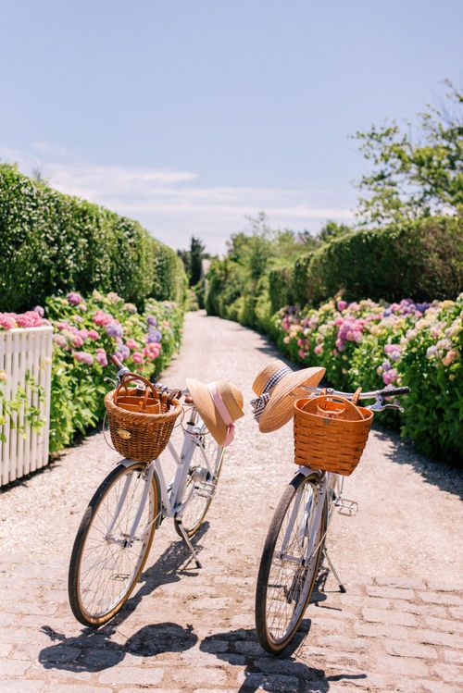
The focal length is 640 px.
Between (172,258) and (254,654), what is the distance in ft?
58.8

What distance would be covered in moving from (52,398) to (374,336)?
4.72 meters

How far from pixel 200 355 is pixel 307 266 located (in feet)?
11.2

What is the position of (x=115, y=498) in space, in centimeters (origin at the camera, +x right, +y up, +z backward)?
(-58, -76, -320)

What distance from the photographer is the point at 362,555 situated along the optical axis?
422 centimetres

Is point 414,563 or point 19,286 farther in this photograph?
point 19,286

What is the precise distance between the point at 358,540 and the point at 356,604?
3.20ft

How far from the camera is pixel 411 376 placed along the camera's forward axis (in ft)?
22.0

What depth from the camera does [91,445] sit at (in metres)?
6.78

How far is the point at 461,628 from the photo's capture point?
330 cm

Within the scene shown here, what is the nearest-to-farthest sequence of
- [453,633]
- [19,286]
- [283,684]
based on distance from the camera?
[283,684]
[453,633]
[19,286]

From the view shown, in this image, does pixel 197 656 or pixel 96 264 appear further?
pixel 96 264

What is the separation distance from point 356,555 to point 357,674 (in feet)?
4.58

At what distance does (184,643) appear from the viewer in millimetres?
3057

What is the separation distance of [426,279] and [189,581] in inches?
322

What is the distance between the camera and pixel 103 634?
311 cm

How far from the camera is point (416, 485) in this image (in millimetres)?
5816

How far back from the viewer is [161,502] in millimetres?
3518

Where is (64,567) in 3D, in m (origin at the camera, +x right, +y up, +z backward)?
(-1.01, -1.33, -3.84)

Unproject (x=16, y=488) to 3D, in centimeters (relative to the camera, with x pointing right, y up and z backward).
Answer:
(-177, -116, -523)

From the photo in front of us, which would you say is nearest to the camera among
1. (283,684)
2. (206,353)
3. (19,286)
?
(283,684)

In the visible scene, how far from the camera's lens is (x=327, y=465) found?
9.78ft

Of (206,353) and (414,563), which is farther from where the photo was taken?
(206,353)
